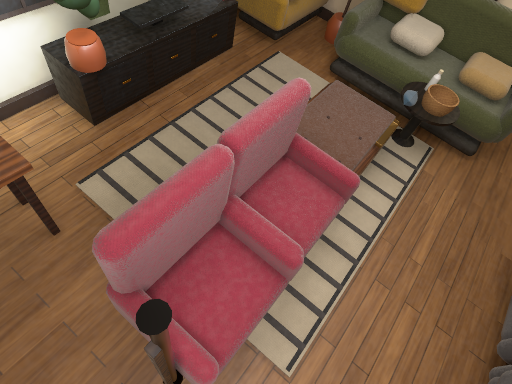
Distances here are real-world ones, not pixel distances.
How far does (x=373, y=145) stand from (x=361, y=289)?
1.19 m

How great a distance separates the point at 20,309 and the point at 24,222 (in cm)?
61.1

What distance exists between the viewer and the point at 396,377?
2224 mm

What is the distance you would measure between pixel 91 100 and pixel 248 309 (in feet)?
6.84

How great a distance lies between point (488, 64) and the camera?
3.37m

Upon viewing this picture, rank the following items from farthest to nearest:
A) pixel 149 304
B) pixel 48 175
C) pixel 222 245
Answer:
pixel 48 175, pixel 222 245, pixel 149 304

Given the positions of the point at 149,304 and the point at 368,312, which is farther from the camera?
the point at 368,312

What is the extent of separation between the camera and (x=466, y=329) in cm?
249.4

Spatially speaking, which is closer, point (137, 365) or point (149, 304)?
point (149, 304)

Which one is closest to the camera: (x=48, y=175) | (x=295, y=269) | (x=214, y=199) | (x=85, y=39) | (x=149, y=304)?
(x=149, y=304)

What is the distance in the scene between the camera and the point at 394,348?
7.629 feet

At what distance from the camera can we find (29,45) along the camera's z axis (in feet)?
8.66

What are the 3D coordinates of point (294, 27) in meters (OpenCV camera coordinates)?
(0.475, -2.031, 4.162)

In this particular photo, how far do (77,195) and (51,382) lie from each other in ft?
4.07

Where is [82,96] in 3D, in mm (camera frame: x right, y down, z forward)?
(-1380, -759, 2681)

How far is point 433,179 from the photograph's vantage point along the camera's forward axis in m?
3.29

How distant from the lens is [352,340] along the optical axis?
230.5cm

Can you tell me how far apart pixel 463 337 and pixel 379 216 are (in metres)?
1.06

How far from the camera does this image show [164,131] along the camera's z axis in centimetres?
300.0

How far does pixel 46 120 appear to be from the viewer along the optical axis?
112.69 inches

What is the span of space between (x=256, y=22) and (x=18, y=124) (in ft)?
8.98

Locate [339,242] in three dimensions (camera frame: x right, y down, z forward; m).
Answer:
(0.666, 0.403, 2.690)

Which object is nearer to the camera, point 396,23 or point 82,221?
point 82,221
